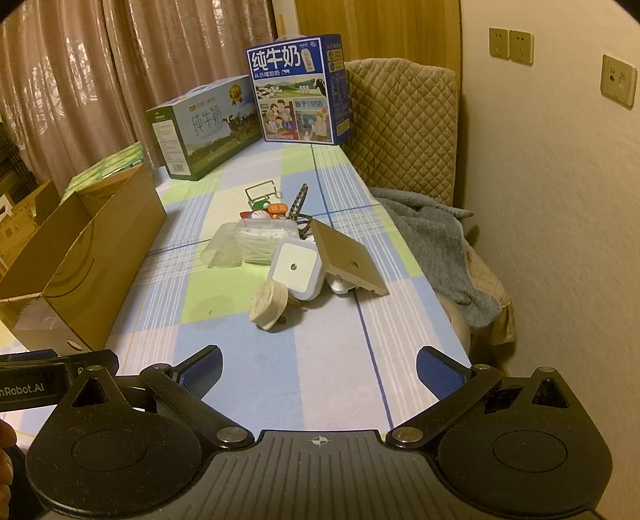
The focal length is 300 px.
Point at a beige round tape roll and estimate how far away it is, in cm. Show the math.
Pixel: (268, 304)
Opposite edges: (255, 324), (281, 283)
Apparent span = √((281 − 255)² + (324 − 283)²) = 49 px
Actual span ≈ 5.2 cm
Depth = focal length × actual span ÷ apparent span = 300 × 5.2 ÷ 49 = 31.8 cm
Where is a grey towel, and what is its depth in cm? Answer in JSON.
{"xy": [432, 240], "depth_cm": 77.0}
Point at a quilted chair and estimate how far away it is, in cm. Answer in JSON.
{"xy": [400, 124], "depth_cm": 76.1}
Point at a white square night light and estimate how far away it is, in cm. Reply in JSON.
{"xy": [295, 269], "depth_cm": 33.7}
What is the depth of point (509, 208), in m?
0.735
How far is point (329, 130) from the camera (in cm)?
65.8
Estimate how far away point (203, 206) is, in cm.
55.8
